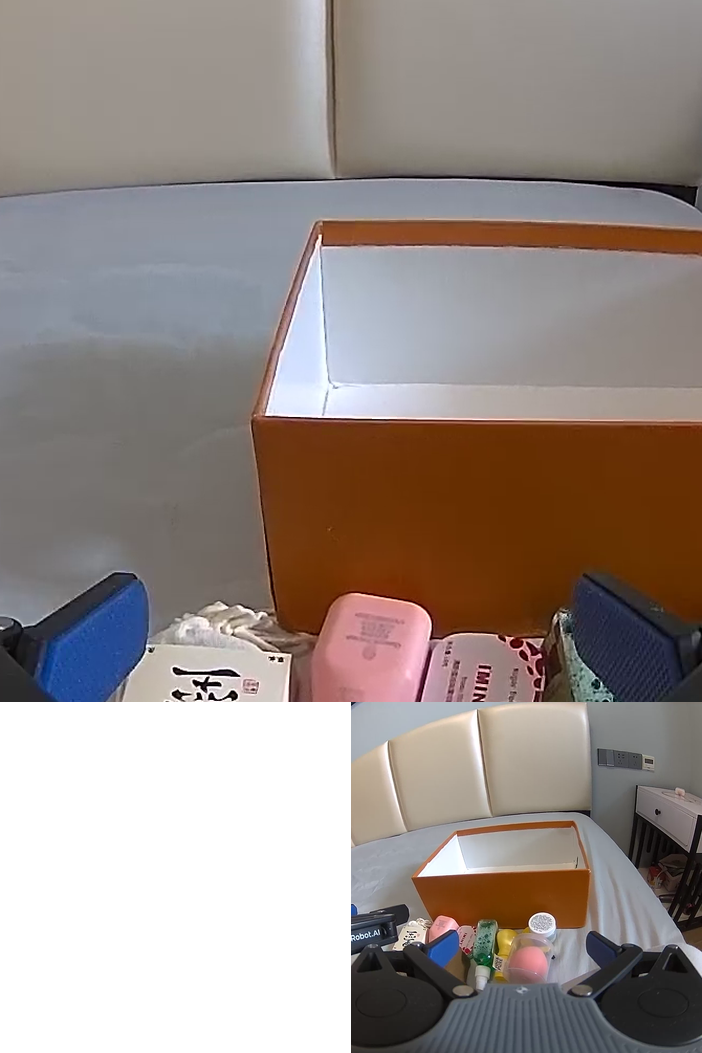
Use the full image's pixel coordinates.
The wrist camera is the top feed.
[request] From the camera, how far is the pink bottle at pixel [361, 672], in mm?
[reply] 279mm, roughly.
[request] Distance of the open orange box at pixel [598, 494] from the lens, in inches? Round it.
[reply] Roughly 11in.
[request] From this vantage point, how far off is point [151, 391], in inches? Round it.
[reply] Somewhere near 20in.
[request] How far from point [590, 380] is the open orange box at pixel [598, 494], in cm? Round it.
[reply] Roughly 23cm in a straight line.
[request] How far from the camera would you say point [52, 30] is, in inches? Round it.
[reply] 31in or so.
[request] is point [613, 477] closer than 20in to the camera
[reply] Yes.
